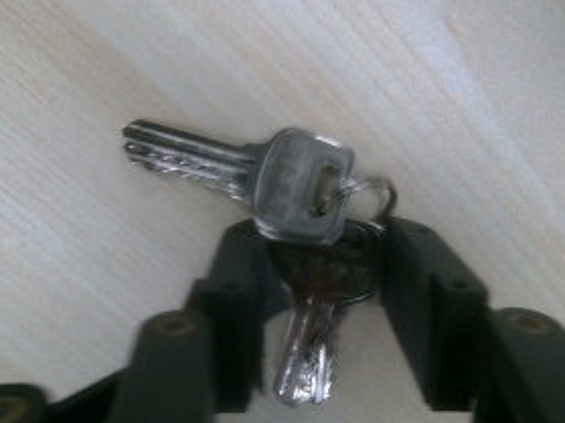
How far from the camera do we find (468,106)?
0.308ft

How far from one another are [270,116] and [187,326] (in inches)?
1.92

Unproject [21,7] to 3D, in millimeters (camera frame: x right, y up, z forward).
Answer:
(-52, 41, 89)

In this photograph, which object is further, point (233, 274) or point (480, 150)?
point (480, 150)

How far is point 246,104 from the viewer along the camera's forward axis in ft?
0.307

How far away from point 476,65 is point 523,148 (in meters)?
0.021

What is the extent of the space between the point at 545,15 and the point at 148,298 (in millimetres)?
106

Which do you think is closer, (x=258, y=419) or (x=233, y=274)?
(x=233, y=274)

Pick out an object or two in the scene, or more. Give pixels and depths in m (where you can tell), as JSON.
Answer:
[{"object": "dark key", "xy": [316, 312], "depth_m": 0.092}, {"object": "silver key", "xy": [246, 173]}]

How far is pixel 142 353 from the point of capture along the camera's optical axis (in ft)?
0.199

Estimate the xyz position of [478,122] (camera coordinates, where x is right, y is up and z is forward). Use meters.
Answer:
(0.042, 0.019, 0.095)

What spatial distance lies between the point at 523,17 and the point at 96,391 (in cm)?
10.3

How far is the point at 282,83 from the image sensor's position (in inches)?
3.65

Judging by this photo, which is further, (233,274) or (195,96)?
(195,96)

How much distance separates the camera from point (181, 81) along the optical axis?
0.092 m

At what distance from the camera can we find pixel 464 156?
0.097m

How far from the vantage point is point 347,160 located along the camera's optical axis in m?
0.094

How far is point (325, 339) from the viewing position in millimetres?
95
